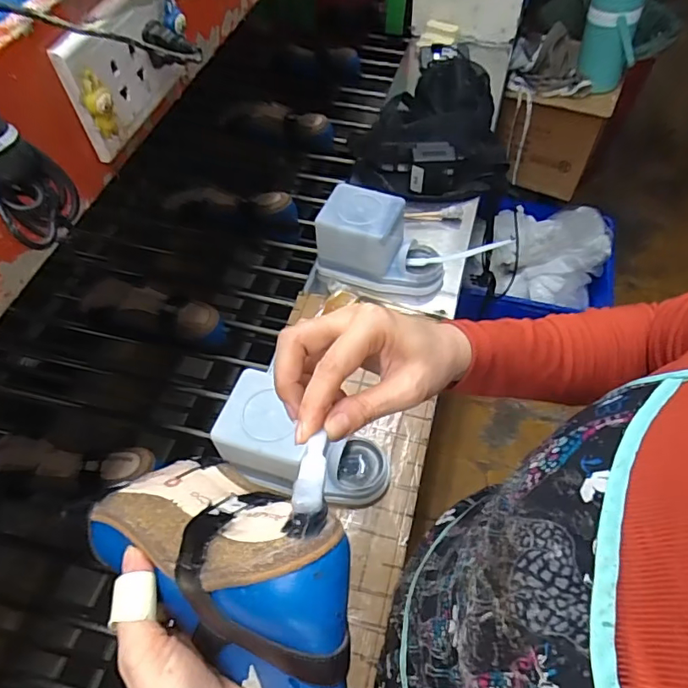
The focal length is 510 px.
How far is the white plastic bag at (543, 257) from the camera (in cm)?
149.6
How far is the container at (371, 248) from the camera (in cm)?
76.9
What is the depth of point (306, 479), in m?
0.23
